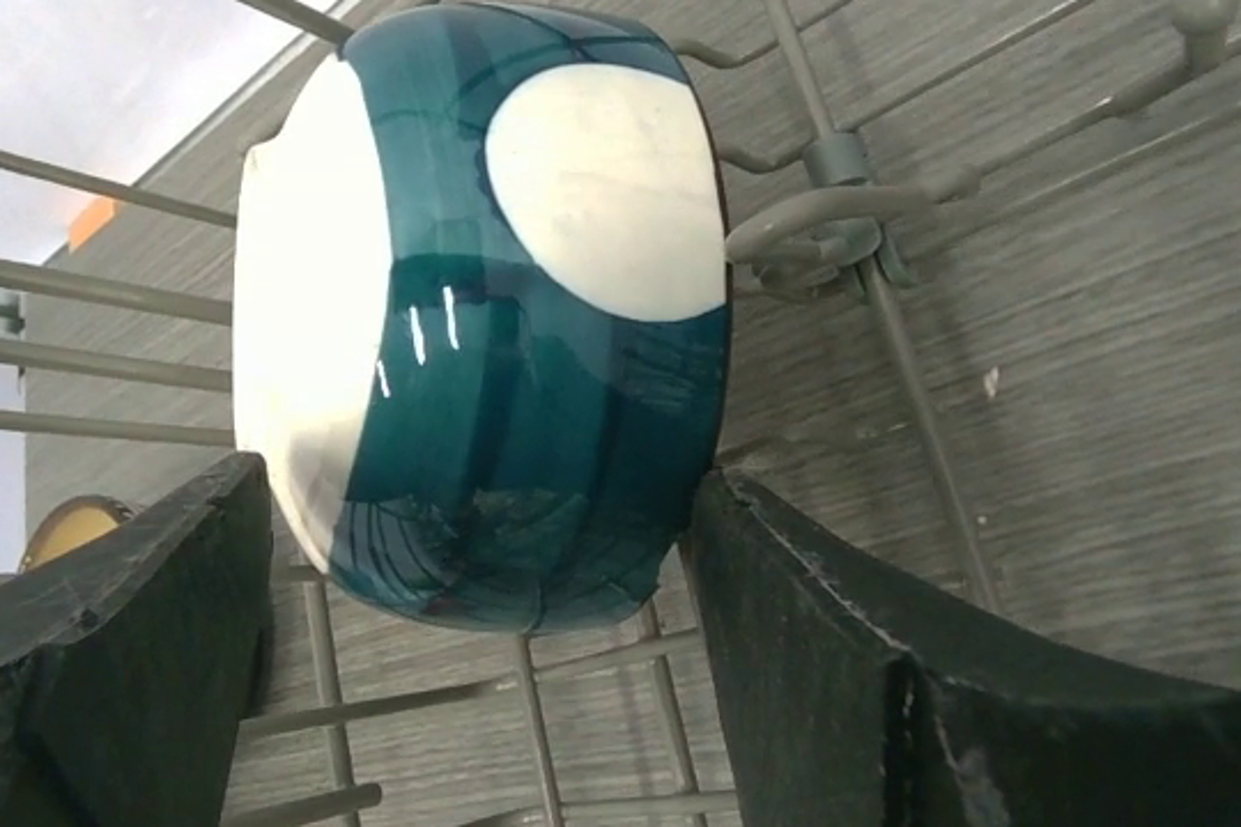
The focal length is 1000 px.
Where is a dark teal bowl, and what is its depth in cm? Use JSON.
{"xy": [527, 357], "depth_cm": 12.7}
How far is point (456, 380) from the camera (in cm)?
12.7
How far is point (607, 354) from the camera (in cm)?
12.9
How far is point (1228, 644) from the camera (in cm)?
17.0
